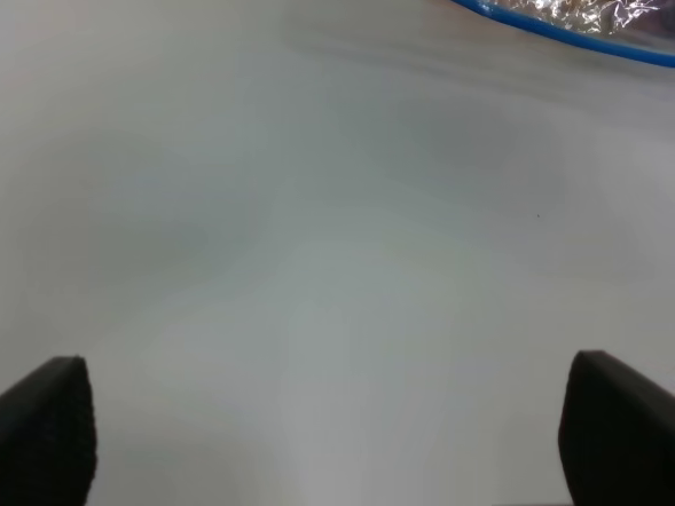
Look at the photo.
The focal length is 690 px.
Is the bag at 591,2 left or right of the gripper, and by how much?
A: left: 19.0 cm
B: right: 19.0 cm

B

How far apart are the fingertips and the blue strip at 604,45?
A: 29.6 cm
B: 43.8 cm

B

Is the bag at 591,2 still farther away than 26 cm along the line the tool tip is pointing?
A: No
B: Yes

B

